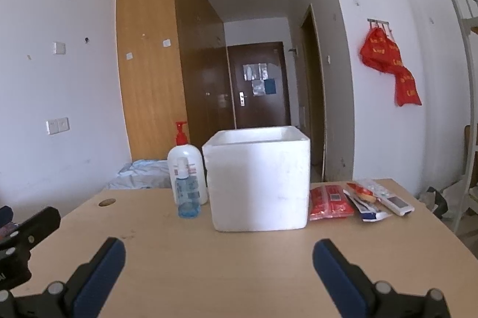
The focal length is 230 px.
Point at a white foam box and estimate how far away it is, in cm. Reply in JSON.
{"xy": [257, 169], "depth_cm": 34.7}
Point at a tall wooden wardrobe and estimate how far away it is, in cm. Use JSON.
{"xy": [170, 32], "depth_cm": 148.2}
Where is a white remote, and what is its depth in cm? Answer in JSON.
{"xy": [400, 207], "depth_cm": 33.5}
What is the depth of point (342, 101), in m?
1.549
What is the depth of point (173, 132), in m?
1.756
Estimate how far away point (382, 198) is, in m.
0.382
